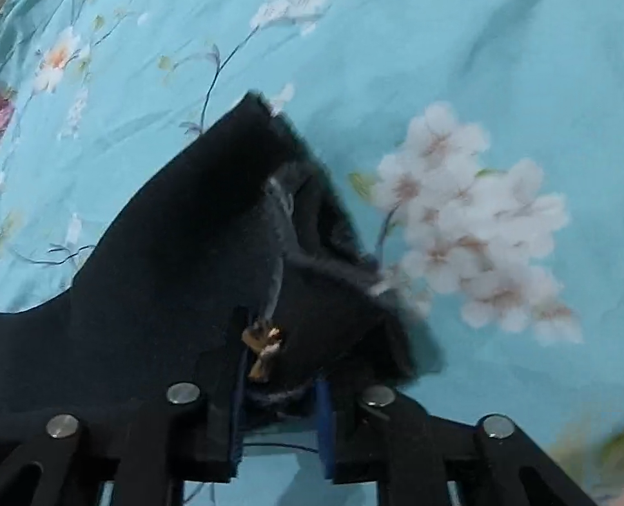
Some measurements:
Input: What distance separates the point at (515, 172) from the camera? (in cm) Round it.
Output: approximately 13 cm
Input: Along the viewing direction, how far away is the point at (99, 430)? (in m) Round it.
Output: approximately 0.07 m
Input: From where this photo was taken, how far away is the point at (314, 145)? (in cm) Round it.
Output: approximately 18 cm
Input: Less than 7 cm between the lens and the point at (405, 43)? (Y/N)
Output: N
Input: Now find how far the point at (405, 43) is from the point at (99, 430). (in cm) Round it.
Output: approximately 19 cm
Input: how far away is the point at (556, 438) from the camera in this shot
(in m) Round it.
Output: approximately 0.10 m
